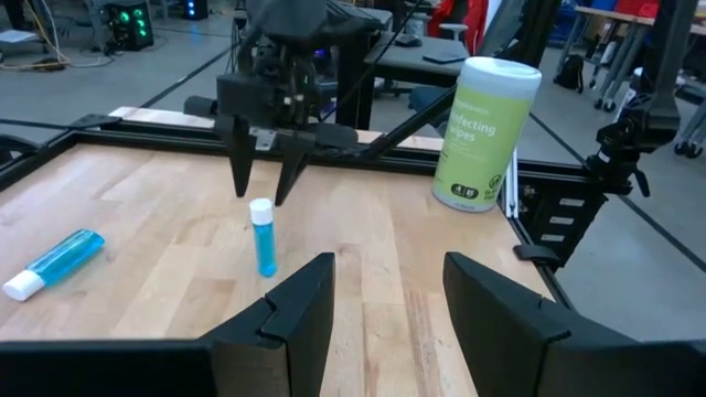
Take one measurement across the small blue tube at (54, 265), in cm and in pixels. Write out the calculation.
Physical size ≈ 3.2 cm
Edge pixels: (45, 252), (63, 278)
Size in the image = √((63 - 45)² + (278 - 252)²) = 32 px
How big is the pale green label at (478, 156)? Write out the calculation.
Physical size ≈ 17.0 cm
Edge pixels: (465, 206), (494, 96)
Size in the image = √((494 - 465)² + (206 - 96)²) = 114 px
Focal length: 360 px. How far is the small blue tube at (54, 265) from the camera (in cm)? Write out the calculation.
Depth = focal length · physical size / size in the image = 360 · 3.2 / 32 = 36.0 cm
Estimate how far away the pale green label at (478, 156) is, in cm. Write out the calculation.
Depth = focal length · physical size / size in the image = 360 · 17.0 / 114 = 53.7 cm
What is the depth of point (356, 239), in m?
0.48
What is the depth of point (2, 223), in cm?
43.5
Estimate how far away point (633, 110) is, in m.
0.61
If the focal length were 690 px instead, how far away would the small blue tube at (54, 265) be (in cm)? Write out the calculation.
Depth = focal length · physical size / size in the image = 690 · 3.2 / 32 = 69.0 cm
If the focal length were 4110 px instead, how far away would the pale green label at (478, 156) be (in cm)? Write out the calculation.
Depth = focal length · physical size / size in the image = 4110 · 17.0 / 114 = 612.9 cm
